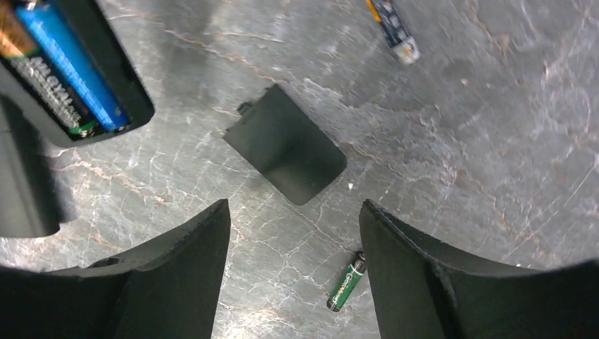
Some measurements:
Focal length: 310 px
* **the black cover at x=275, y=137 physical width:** 3.9 cm
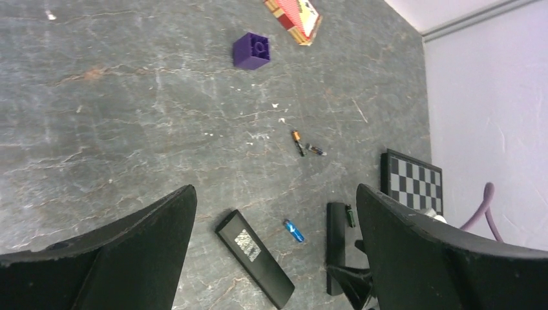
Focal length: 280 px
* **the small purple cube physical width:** 4.7 cm
